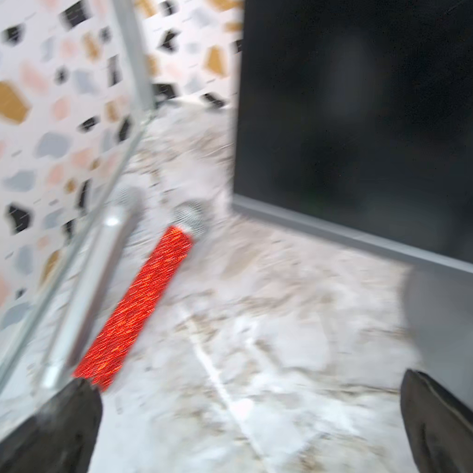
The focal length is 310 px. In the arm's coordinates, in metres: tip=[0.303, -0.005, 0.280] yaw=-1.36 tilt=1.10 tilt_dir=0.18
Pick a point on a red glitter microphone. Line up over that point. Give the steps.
Red glitter microphone: at (143, 296)
Going straight down, the gripper lands at: (238, 438)
Gap right in the picture ~ -0.111 m
Gap up in the picture ~ 0.124 m
Picture right, in the arm's axes = (cos(yaw), sin(yaw)) = (cos(-1.36), sin(-1.36)) = (0.209, -0.978)
Picture up, in the arm's axes = (-sin(yaw), cos(yaw)) = (0.978, 0.209)
Move = gap right * picture right + gap up * picture up = -0.111 * (0.209, -0.978) + 0.124 * (0.978, 0.209) = (0.098, 0.134) m
New position = tip + move = (0.303, -0.005) + (0.098, 0.134) = (0.401, 0.129) m
Distance to move = sqrt(0.098**2 + 0.134**2) = 0.166 m
Already lined up (within 0.02 m)? 0.166 >= 0.02, so no
